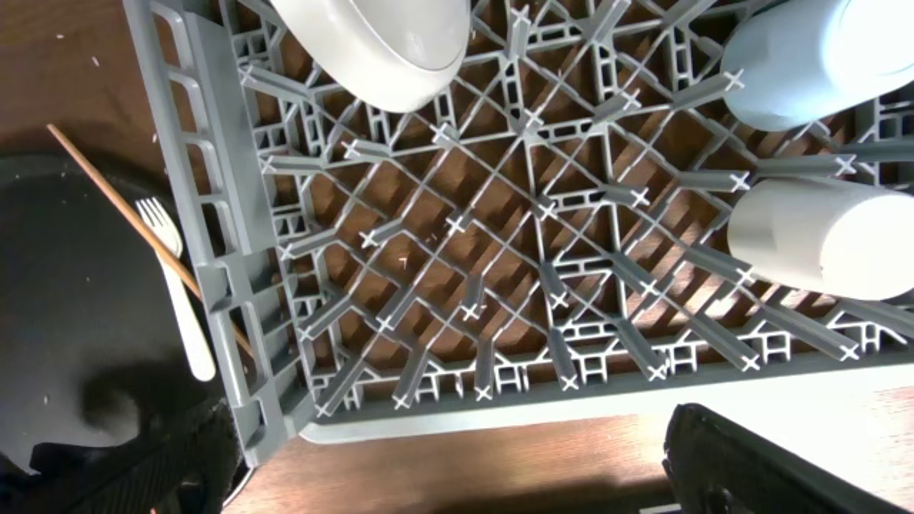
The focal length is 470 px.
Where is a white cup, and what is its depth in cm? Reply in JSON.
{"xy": [827, 234], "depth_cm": 24.0}
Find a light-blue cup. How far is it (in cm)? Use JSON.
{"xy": [814, 57], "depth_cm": 23.0}
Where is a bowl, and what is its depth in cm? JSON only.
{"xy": [370, 42], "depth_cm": 19.7}
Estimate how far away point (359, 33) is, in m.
0.192
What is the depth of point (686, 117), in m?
0.328
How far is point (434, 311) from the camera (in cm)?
37.2
